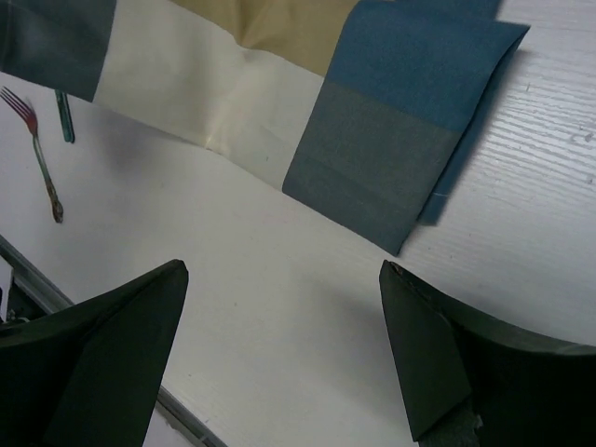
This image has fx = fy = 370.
Q: Depth reading at the spot at pixel x=202, y=91?
A: Approximately 0.317 m.
Q: which is deeper the spot at pixel x=353, y=79 or the spot at pixel x=485, y=93
A: The spot at pixel x=353, y=79.
Q: How far apart are the spot at pixel x=485, y=93 and the spot at pixel x=412, y=291 in real space, point to point?
A: Approximately 0.158 m.
Q: Given the spot at pixel x=230, y=399 and the spot at pixel x=372, y=414, return the one closer to the camera.
A: The spot at pixel x=372, y=414.
Q: What's the extra depth of the spot at pixel x=223, y=390 beyond the spot at pixel x=412, y=291?
A: Approximately 0.230 m.
